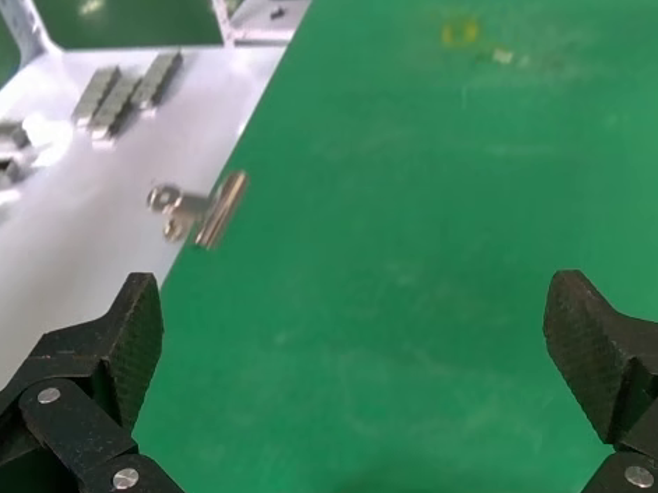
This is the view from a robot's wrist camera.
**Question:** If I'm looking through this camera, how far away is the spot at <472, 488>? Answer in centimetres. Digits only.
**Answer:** 27.2

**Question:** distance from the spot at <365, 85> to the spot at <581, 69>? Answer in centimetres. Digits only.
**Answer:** 17.5

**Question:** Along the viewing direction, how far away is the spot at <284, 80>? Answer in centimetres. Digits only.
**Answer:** 53.9

